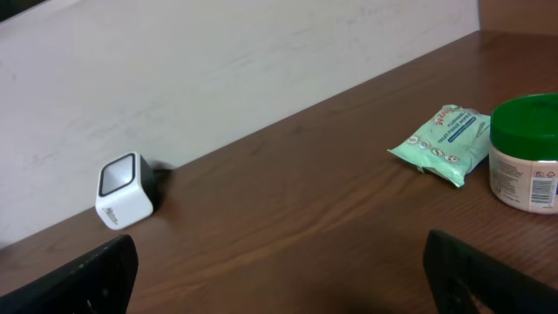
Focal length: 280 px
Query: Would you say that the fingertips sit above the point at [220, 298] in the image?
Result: yes
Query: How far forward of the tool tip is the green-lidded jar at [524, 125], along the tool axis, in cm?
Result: 14.2 cm
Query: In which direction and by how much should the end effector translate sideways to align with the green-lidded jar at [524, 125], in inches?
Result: right by 7.7 in
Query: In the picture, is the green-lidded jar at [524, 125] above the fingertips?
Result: yes
